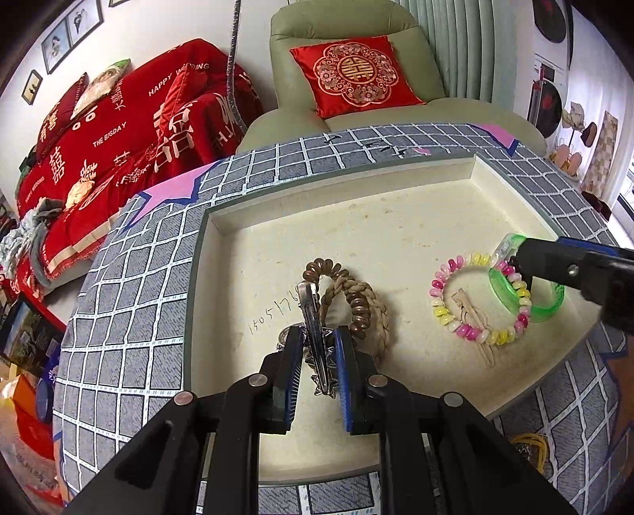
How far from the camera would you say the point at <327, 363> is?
~11.9 cm.
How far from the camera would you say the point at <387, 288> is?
~16.1 cm.
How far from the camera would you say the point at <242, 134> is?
~66.1 cm.
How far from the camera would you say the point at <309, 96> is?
~75.9 cm.
